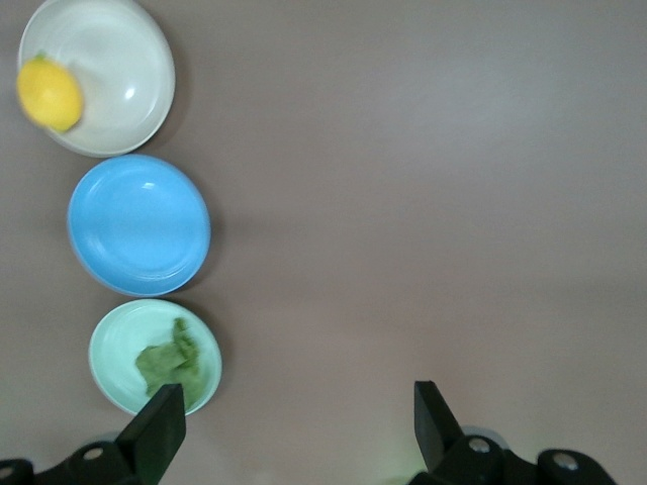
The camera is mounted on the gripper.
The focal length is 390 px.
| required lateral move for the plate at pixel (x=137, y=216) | left |
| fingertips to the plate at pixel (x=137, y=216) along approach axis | 376 millimetres |
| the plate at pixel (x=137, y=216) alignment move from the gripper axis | left: 241 millimetres, up: 54 millimetres |
